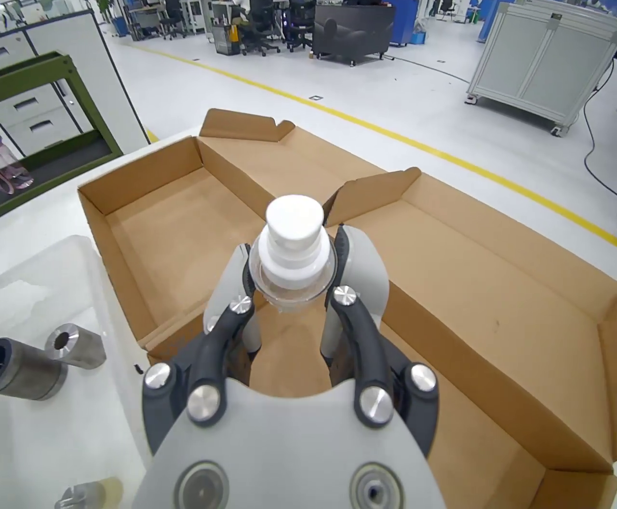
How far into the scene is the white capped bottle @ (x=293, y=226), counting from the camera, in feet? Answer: 0.3 feet
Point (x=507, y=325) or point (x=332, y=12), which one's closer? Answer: point (x=507, y=325)
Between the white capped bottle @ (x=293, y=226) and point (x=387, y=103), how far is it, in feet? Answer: 9.0 feet
